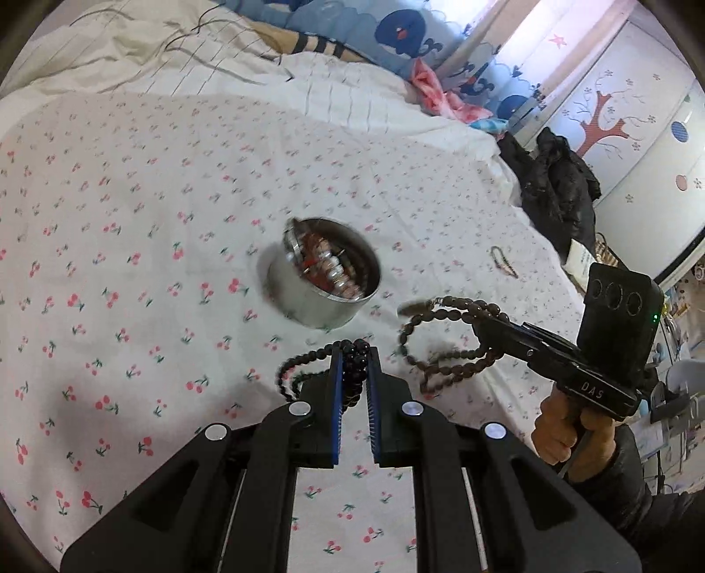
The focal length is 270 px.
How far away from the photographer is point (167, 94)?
30.9 cm

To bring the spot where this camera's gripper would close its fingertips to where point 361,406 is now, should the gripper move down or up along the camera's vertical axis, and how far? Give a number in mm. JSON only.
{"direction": "down", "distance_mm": 66}

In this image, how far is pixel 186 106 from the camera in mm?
313

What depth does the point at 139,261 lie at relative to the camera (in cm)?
17.6

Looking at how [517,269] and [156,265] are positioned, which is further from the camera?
[517,269]

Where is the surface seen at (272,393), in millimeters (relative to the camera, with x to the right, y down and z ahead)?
(-60, 82, 193)

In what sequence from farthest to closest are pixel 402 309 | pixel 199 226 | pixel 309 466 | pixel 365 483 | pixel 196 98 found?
1. pixel 196 98
2. pixel 402 309
3. pixel 199 226
4. pixel 365 483
5. pixel 309 466

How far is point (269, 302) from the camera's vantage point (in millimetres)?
225

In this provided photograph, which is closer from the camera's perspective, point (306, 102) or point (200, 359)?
point (200, 359)

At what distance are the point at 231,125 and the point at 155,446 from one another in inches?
16.36

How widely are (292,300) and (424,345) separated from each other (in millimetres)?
145

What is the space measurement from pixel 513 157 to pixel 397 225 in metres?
0.945

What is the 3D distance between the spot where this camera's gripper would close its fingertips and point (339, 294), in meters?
0.097

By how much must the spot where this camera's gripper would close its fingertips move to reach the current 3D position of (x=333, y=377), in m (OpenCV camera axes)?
(-0.006, -0.002, -0.036)

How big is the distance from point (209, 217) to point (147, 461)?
8.54 inches

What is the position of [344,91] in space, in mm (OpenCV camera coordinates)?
(-14, -475, 534)

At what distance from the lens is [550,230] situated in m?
0.734

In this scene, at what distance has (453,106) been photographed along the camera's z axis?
3.156 ft

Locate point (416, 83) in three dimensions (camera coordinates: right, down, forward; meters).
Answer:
(0.251, -0.774, 0.792)

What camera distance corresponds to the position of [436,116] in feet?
2.336

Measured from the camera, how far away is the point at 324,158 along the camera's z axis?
0.400 m

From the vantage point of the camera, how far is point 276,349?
8.29 inches

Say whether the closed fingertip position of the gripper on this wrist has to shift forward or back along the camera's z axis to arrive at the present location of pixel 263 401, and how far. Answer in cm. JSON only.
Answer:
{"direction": "forward", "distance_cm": 5.7}

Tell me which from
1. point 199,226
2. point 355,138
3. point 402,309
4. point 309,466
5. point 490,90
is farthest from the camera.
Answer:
point 490,90

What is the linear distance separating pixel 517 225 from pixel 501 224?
131 mm

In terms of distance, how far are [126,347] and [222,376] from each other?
8.0cm

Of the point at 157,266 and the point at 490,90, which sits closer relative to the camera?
the point at 157,266
